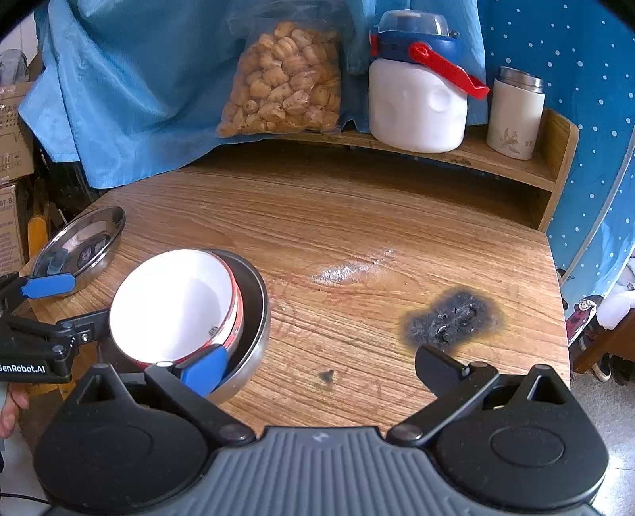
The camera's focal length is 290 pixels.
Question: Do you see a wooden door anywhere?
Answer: Nope.

Question: At which pixel can you see a white steel-capped flask, and how far away, in centimetres?
Answer: <515, 115>, 24.3 centimeters

Question: Can you see the round wood-grain table?
Answer: Yep.

Question: Depth of the larger stainless-steel bowl @ <254, 318> from the viewer (centimetres)? Leave out the unit.
Answer: 16.8

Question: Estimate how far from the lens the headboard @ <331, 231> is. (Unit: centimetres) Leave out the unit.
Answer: Headboard not found.

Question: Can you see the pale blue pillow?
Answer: Nope.

